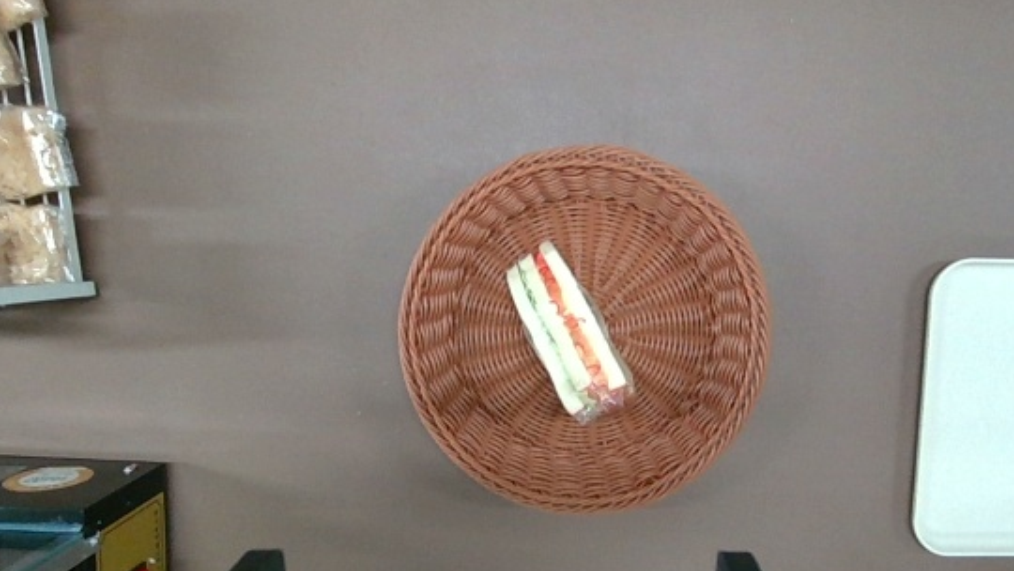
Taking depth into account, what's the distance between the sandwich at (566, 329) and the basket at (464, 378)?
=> About 131 millimetres
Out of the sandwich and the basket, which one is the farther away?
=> The basket
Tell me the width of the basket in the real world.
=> About 294 millimetres
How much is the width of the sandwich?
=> About 52 millimetres
